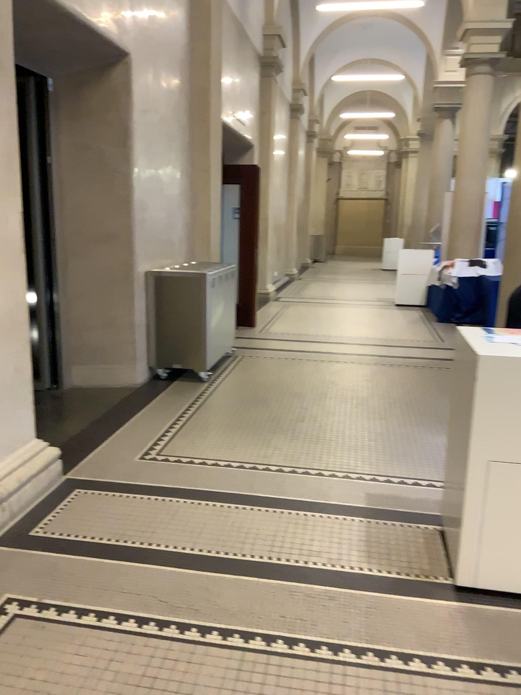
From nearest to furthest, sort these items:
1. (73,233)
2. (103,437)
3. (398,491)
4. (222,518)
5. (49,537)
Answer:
(49,537), (222,518), (398,491), (103,437), (73,233)

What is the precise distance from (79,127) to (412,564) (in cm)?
406

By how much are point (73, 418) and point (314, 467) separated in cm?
185

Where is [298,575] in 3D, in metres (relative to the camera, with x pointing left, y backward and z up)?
(-0.16, -2.42, -0.98)

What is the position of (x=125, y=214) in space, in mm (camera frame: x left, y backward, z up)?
(1130, -4871, 1052)

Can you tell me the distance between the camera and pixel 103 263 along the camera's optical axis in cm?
493

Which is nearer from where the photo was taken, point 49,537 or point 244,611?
point 244,611

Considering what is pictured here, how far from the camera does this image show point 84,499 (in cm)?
303

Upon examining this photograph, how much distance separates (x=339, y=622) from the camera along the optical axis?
2.16 metres

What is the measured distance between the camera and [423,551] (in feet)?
8.56

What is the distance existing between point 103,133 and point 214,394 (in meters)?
2.32

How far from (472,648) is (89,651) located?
134cm

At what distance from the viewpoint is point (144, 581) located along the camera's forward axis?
2369mm

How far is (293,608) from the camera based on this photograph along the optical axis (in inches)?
87.3

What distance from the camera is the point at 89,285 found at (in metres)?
4.95

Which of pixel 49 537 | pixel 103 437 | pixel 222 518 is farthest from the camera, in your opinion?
pixel 103 437

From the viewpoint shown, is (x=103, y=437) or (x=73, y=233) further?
(x=73, y=233)

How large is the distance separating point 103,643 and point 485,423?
1588 mm

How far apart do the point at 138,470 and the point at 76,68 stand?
10.5ft

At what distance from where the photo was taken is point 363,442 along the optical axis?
12.7 feet

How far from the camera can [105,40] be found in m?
4.32

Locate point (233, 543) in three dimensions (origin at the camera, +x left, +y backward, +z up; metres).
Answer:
(0.12, -2.65, -0.93)

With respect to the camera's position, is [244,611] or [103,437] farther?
[103,437]
